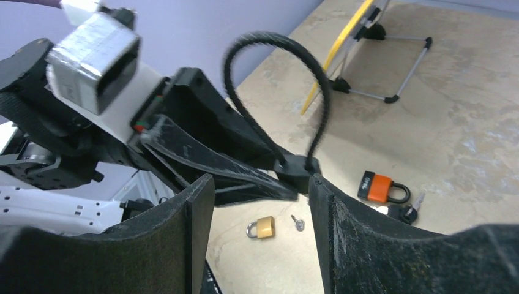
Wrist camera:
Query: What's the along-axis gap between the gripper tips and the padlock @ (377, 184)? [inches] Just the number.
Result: 5.4
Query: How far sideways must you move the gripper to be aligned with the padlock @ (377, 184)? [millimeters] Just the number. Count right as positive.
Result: 177
